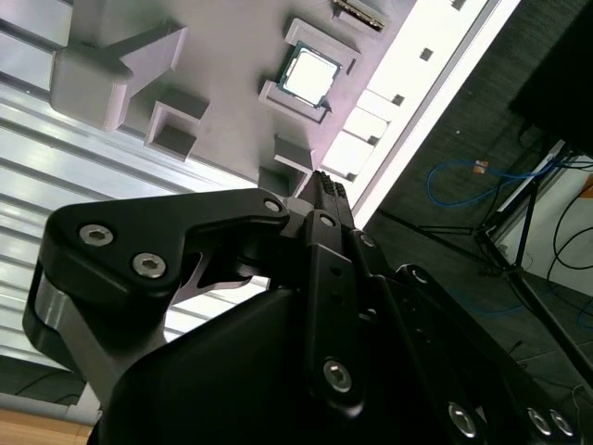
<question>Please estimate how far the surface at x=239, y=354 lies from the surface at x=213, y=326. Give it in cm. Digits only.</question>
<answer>0.8</answer>
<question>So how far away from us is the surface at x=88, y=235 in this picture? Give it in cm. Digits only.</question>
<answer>7.5</answer>
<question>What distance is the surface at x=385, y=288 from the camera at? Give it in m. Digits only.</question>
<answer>0.098</answer>
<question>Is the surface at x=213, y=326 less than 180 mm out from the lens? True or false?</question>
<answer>true</answer>
